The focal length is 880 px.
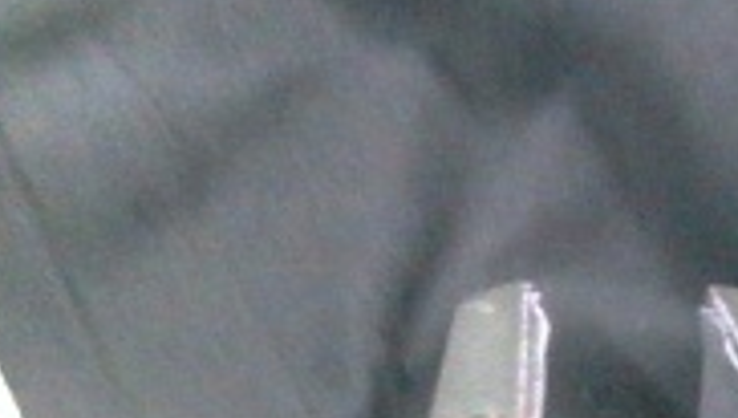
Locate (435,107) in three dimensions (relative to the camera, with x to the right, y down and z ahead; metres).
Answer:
(0.013, -0.019, 0.167)

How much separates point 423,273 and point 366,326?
16 millimetres

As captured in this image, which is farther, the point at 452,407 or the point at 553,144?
the point at 553,144

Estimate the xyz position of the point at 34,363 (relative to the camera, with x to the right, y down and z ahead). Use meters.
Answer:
(-0.047, 0.022, 0.134)

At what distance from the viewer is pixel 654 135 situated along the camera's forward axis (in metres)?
0.151

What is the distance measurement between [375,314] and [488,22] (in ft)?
0.199

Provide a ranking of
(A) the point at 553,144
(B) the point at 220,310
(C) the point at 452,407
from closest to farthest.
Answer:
(C) the point at 452,407, (B) the point at 220,310, (A) the point at 553,144

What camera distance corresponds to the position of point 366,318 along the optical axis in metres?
0.143

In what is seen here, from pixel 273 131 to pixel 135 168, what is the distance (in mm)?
25

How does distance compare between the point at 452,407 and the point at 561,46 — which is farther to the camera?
the point at 561,46

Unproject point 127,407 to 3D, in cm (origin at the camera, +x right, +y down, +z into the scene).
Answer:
(-3.4, 2.8, 13.1)

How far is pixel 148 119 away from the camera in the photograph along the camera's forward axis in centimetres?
15.7

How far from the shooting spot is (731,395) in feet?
0.283

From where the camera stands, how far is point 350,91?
0.556 ft

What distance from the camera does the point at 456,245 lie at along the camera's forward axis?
156 mm

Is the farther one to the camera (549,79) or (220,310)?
(549,79)

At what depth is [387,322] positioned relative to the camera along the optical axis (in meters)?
0.144

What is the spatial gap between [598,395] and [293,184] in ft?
0.207

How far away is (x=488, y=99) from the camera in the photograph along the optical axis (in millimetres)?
167

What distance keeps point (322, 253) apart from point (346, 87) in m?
0.036

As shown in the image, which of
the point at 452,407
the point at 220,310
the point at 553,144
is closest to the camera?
the point at 452,407

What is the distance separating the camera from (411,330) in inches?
5.78

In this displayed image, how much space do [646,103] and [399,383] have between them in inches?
2.58
